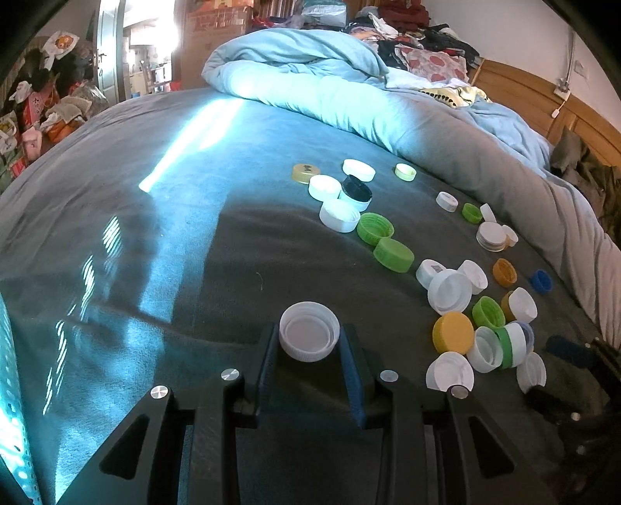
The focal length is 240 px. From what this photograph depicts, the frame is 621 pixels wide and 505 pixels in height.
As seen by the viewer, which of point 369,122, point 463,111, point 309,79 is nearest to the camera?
point 369,122

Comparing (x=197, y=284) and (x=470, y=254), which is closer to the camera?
(x=197, y=284)

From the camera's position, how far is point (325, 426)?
0.09 meters

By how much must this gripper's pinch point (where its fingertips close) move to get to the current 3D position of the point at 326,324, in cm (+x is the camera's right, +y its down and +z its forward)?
(1.0, -0.7, -1.6)

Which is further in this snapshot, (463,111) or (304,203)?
(463,111)

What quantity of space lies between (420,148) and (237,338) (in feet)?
1.22

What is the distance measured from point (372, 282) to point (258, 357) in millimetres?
92

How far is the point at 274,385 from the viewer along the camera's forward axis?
3.92 inches

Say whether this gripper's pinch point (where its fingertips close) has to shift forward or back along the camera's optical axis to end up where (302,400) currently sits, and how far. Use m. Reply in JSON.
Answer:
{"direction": "back", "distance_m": 0.034}

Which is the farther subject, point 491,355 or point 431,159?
point 431,159

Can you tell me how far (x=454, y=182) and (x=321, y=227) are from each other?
270mm

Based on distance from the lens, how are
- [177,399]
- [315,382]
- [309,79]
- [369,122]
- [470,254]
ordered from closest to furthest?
[177,399] → [315,382] → [470,254] → [369,122] → [309,79]

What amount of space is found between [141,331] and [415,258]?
196 millimetres

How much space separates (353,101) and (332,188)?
28.7 centimetres

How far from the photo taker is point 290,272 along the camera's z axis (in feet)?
0.48

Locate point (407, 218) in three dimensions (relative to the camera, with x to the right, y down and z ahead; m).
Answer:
(0.101, -0.050, 0.219)

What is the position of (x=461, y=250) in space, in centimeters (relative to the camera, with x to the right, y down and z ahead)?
(15.4, -1.7, 20.0)

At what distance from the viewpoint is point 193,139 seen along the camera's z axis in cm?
29.1

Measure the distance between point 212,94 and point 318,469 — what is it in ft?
2.83

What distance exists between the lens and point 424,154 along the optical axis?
0.32 metres

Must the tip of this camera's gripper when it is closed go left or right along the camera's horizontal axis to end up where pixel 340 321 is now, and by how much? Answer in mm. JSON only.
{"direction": "right", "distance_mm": 19}

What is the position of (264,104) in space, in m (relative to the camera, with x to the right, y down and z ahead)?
(-0.101, -0.400, 0.476)

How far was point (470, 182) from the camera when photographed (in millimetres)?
277

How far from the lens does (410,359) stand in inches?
4.64

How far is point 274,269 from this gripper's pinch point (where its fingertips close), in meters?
0.04

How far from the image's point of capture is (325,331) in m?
0.11

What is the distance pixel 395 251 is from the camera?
159 millimetres
